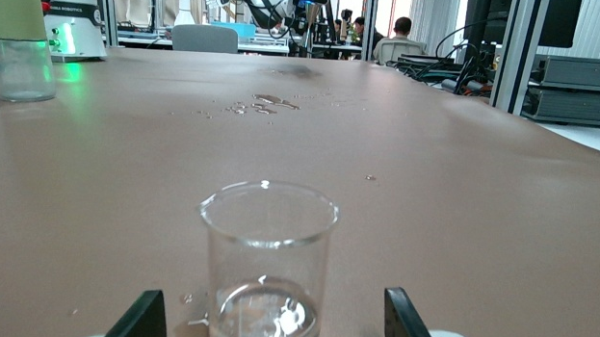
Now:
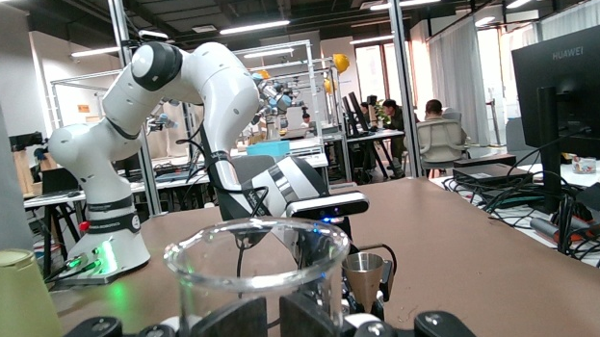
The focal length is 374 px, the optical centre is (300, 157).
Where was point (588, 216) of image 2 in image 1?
[485, 79]
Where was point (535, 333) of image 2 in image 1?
[410, 107]
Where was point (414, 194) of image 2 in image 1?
[360, 68]
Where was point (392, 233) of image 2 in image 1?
[329, 75]
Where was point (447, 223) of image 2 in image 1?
[377, 77]
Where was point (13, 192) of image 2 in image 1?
out of view
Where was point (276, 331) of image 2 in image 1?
moved
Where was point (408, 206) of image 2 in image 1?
[350, 70]
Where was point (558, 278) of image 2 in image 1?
[442, 98]
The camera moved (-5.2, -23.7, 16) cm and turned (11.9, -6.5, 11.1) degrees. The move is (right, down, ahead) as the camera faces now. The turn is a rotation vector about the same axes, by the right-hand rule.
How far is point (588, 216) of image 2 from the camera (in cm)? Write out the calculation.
Same point in image 1: (485, 79)
Lens distortion: small
Corrected for the turn = (485, 79) rotated by (-11.9, 6.5, -11.1) degrees = (522, 116)
Parallax in y = 116 - 216 = -100 px
Pixels from centre = 116 - 157 = -41 px
Depth = (focal length · move down - pixels from centre · move ahead) / parallax = (374 · (-23.7) - (-41) · 16) / (-100) = (-8863.8 - (-656)) / (-100) = -8207.8 / (-100) = 82.1 cm
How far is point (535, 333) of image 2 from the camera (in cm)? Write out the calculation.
Same point in image 1: (410, 107)
Lens distortion: small
Corrected for the turn = (410, 107) rotated by (-11.9, 6.5, -11.1) degrees = (451, 159)
Parallax in y = 159 - 333 = -174 px
Pixels from centre = 159 - 157 = 2 px
Depth = (focal length · move down - pixels from centre · move ahead) / parallax = (374 · (-23.7) - 2 · 16) / (-174) = (-8863.8 - 32) / (-174) = -8895.8 / (-174) = 51.1 cm
